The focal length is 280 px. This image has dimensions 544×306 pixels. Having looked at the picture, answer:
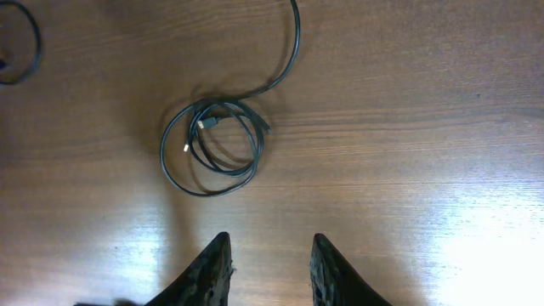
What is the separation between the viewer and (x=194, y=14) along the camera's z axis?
39.1cm

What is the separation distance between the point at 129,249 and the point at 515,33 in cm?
65.8

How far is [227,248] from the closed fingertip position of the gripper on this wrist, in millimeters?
14

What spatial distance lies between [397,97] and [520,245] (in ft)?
0.786

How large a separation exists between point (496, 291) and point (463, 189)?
146 millimetres

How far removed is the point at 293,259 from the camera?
1.411 ft

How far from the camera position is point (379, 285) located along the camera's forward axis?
1.316 ft

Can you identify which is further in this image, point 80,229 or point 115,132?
point 80,229

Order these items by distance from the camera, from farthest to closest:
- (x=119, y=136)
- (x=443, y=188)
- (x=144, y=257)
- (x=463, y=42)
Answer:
(x=144, y=257) → (x=119, y=136) → (x=443, y=188) → (x=463, y=42)

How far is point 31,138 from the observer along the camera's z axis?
1.732 feet

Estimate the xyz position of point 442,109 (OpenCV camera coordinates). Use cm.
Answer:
(21.0, -5.2, 33.2)

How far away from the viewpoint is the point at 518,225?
336mm

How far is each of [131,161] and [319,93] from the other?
0.336 metres

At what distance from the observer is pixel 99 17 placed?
43.3 cm

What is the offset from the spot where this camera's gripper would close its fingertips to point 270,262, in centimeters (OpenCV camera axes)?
(0.2, 14.3, 34.8)

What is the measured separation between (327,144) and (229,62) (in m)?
0.180

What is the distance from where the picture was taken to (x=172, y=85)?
16.65 inches

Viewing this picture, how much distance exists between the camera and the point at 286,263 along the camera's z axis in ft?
1.427

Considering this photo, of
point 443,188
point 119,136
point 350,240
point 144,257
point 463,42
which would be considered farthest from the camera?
point 144,257

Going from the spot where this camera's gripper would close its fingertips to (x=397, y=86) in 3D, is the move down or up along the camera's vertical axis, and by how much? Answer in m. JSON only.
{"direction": "up", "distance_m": 0.116}

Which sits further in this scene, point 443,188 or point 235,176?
point 235,176

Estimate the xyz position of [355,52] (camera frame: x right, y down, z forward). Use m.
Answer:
(0.108, -0.125, 0.345)

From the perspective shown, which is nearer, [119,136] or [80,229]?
[119,136]

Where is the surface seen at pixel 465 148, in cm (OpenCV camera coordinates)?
(23.9, -0.4, 33.4)

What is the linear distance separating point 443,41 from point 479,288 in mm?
325

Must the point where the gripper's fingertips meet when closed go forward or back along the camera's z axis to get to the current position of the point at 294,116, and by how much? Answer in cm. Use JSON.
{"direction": "forward", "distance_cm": 28.8}

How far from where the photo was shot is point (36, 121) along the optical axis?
51.5 cm
